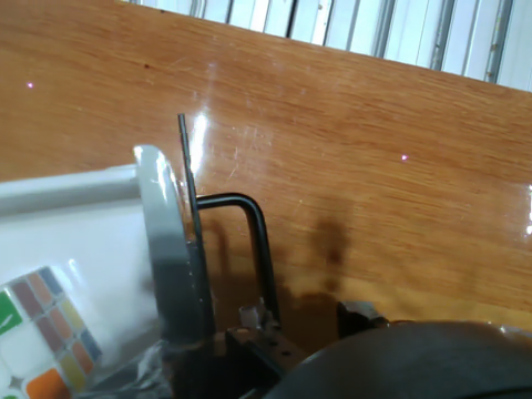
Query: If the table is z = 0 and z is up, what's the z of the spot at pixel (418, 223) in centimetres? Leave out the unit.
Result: 0.0
